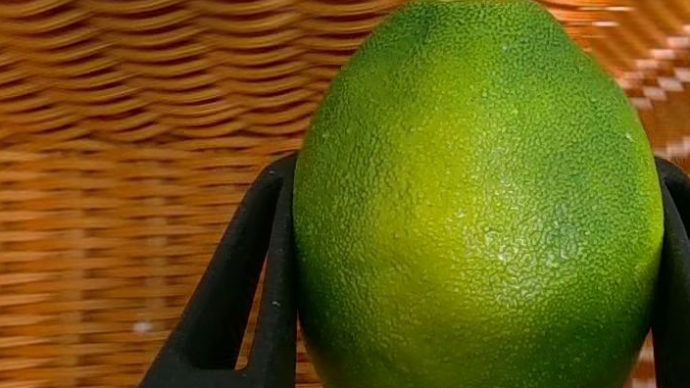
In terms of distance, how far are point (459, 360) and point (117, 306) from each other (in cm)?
12.5

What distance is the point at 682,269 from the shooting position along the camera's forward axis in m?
0.10

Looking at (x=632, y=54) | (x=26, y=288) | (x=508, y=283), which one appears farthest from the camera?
(x=26, y=288)

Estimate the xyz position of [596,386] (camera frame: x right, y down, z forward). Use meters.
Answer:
(0.041, 0.031, 0.099)

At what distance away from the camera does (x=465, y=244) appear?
91 mm

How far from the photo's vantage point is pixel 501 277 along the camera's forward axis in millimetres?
90

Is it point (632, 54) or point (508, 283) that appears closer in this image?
point (508, 283)

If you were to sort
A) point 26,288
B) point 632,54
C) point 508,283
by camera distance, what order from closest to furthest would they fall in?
point 508,283 → point 632,54 → point 26,288

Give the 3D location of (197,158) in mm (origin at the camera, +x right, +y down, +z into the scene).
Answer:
(-44, -11, 198)

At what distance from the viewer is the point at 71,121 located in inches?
7.52

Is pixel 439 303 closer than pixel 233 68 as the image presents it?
Yes

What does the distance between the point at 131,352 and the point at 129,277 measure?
2.1 cm

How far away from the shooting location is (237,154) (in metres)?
0.20

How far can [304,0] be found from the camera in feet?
0.49

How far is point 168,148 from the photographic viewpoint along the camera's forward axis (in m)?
0.20

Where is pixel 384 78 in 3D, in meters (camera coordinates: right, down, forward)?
(0.007, -0.019, 0.105)

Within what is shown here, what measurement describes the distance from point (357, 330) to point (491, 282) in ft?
0.08

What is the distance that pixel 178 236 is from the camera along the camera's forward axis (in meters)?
0.19

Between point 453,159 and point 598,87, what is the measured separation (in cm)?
3.3

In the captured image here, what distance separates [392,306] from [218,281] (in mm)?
29

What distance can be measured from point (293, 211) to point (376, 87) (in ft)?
0.09

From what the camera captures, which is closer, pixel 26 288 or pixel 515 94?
pixel 515 94

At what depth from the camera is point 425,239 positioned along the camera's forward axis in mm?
93
